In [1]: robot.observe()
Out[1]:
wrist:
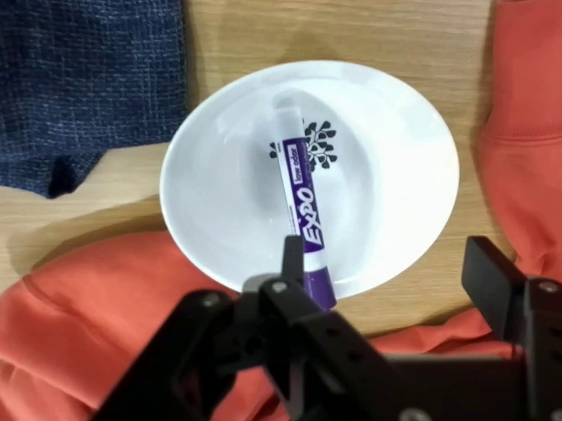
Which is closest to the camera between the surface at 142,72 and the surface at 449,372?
surface at 449,372
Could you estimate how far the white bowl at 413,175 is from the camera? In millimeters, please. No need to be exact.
237
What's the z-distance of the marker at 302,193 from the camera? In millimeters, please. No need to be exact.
239
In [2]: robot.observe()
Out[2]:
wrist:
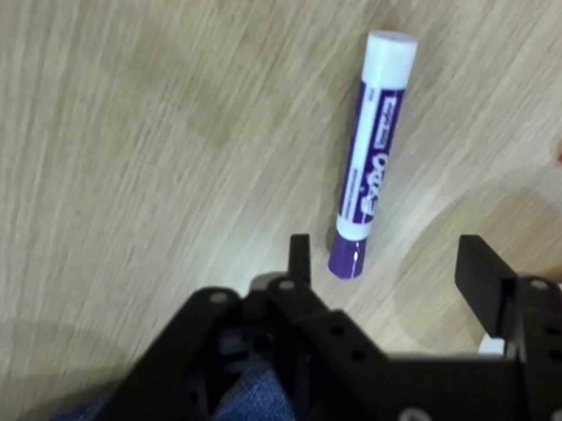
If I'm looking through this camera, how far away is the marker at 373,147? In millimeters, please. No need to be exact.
185
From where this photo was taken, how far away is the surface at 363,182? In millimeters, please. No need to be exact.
195
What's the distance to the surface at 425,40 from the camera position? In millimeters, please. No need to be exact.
180
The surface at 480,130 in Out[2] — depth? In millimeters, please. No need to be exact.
207
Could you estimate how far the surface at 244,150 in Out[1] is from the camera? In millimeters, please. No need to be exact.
262
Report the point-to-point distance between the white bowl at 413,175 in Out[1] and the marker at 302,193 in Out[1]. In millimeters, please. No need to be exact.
63
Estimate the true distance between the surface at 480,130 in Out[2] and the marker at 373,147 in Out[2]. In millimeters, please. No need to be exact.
64
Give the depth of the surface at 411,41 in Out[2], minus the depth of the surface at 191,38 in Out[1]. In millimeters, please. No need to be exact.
-68
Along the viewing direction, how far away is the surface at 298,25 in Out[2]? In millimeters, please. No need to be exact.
170
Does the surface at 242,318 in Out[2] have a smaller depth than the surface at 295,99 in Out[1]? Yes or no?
Yes.
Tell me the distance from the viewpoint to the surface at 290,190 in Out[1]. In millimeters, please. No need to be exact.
241
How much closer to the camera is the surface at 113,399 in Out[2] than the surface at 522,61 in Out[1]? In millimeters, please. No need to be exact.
146
